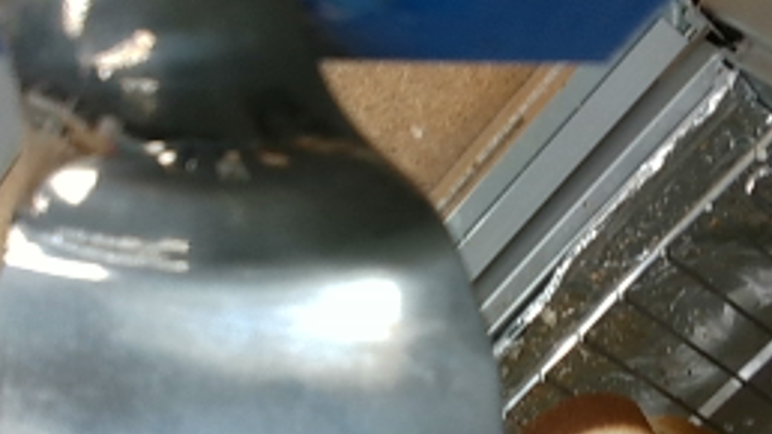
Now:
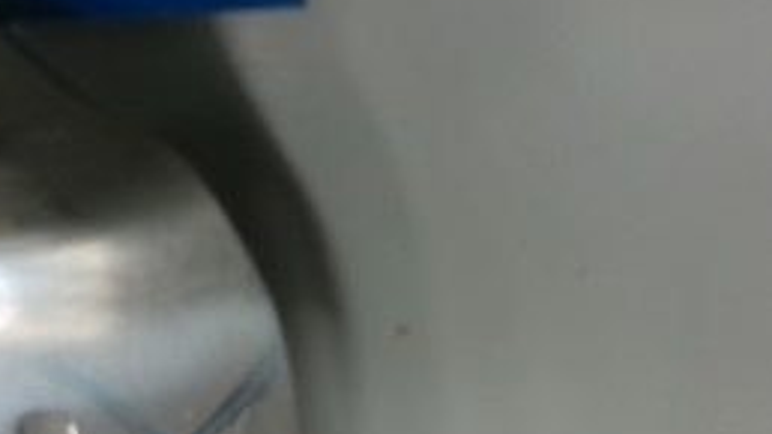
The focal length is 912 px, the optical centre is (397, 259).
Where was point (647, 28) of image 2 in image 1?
out of view
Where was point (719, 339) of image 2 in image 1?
out of view
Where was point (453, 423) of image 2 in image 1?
out of view
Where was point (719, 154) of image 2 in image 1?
out of view
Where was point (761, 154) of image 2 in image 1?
out of view
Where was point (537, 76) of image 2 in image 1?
out of view
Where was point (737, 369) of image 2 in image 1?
out of view
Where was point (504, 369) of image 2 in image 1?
out of view
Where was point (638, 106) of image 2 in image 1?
out of view
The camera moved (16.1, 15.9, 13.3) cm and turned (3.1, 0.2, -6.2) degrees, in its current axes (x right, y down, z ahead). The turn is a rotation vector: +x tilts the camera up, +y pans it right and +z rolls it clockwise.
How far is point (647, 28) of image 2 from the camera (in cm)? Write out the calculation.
Match in image 1: out of view, so can't triangulate
Estimated depth ≈ 8.4 cm
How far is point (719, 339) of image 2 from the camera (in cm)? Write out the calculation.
Match in image 1: out of view, so can't triangulate
Estimated depth ≈ 10.0 cm
